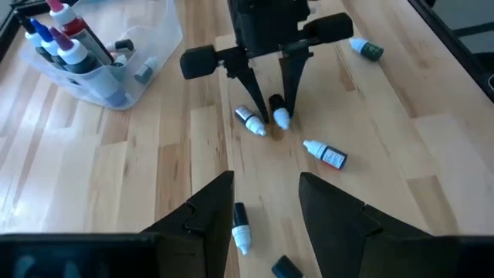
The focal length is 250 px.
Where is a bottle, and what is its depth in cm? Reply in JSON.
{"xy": [321, 150], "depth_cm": 27.3}
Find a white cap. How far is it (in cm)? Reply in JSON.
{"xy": [72, 55], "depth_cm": 28.9}
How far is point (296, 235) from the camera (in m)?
0.25
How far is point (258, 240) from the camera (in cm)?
25.0
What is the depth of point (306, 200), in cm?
9.5
